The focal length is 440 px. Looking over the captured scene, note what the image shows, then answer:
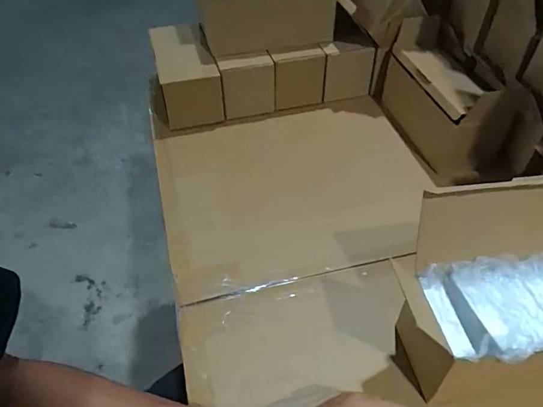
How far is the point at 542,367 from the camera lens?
455mm

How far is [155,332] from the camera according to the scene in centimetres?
126.1

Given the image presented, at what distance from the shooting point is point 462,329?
0.39 m

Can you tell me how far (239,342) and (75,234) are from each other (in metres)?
1.25

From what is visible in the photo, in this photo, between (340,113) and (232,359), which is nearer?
(232,359)

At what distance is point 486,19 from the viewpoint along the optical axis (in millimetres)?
696

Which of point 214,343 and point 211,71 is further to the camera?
point 211,71

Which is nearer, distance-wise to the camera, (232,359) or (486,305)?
(486,305)

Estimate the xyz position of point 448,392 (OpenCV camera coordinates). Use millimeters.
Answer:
(178, 190, 443)

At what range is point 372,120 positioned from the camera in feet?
2.49

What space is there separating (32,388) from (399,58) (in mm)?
655

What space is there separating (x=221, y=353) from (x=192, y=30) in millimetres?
588

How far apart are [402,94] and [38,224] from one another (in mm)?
1347

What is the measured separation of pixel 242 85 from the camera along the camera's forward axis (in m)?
0.72

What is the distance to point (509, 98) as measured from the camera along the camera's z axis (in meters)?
0.63

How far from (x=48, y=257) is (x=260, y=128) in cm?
107.6

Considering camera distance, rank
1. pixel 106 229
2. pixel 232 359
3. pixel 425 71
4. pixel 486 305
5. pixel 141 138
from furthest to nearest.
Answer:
pixel 141 138 → pixel 106 229 → pixel 425 71 → pixel 232 359 → pixel 486 305

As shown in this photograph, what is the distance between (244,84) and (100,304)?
915 mm

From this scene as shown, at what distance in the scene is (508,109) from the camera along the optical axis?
642 millimetres

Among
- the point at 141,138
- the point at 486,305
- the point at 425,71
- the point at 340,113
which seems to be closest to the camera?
the point at 486,305

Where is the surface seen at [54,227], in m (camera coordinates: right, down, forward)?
(-0.763, 0.084, 1.553)

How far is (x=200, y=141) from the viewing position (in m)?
0.72

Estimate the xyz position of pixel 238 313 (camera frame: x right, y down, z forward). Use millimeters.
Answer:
(-38, 127, 511)
